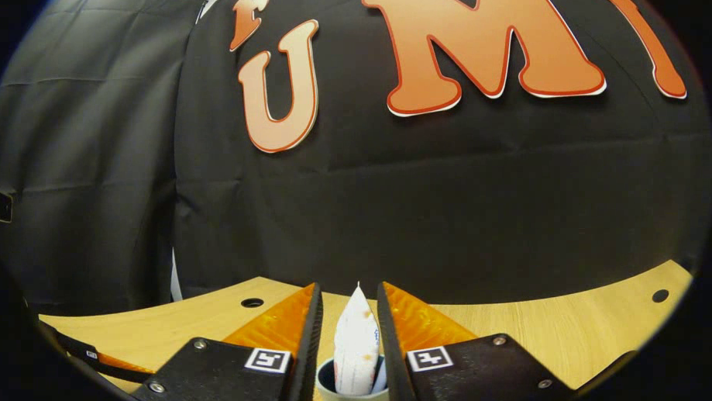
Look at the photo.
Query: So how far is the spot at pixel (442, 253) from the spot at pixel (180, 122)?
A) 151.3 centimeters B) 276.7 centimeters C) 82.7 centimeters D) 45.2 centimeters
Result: C) 82.7 centimeters
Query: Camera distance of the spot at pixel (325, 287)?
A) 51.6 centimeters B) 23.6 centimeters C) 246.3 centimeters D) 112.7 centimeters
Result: A) 51.6 centimeters
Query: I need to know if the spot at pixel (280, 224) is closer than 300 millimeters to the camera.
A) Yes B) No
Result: B) No
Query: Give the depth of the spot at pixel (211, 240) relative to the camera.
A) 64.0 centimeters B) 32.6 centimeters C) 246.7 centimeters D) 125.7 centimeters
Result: A) 64.0 centimeters
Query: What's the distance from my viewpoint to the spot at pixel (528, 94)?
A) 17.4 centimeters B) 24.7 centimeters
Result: B) 24.7 centimeters
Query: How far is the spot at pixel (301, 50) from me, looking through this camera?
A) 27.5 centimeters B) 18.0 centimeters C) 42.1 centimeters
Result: C) 42.1 centimeters
